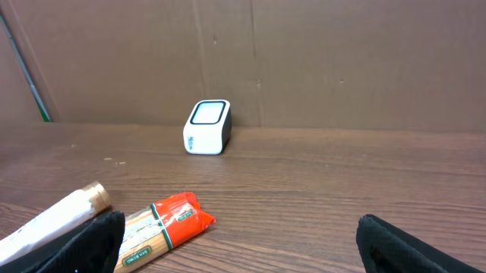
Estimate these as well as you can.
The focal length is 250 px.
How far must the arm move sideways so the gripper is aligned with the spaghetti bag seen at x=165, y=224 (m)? 0.097 left
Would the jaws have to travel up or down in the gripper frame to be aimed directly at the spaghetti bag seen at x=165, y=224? down
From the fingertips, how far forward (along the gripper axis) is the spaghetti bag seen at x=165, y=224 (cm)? 16.7
